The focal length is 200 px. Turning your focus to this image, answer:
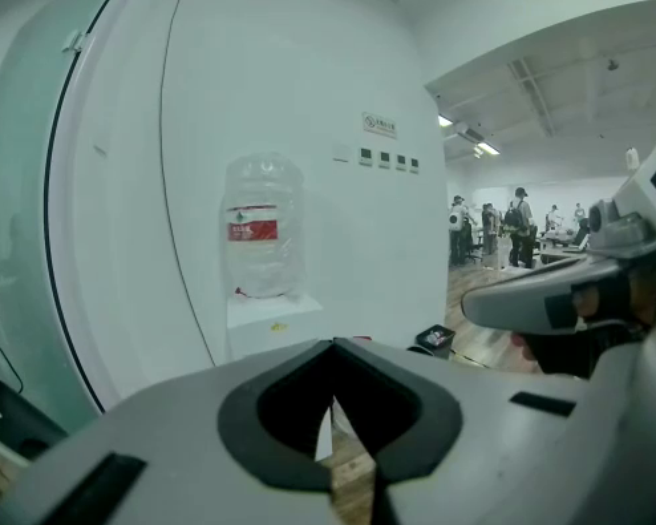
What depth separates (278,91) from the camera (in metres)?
0.69

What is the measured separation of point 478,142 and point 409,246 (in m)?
4.28

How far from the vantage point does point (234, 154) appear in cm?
67.0

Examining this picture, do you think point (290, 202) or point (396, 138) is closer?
point (290, 202)

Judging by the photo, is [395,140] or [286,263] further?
[395,140]

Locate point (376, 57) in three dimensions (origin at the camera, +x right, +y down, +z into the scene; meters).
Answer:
(0.312, -1.313, 0.889)

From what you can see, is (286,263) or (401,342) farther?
(401,342)

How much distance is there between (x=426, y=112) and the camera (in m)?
1.15

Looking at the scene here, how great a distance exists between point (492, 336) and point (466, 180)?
4280 mm

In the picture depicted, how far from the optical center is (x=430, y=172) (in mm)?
1224

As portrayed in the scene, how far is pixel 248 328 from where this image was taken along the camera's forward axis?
1.796 feet

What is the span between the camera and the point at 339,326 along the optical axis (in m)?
1.04

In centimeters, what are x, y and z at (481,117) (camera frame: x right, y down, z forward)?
(353.3, -322.3, 317.2)

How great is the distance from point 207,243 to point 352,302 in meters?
0.74

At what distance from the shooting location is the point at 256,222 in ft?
1.81

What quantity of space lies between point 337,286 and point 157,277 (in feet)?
2.54

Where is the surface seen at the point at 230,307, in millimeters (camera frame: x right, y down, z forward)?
(-325, 156, 636)

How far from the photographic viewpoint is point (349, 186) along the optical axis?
94.3 centimetres

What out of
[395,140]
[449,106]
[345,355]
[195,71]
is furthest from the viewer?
[449,106]

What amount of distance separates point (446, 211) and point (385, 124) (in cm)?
80.8

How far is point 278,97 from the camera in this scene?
27.46 inches

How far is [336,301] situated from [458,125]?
166.54 inches

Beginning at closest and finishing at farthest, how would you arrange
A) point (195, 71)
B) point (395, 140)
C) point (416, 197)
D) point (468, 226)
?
point (195, 71) → point (395, 140) → point (416, 197) → point (468, 226)
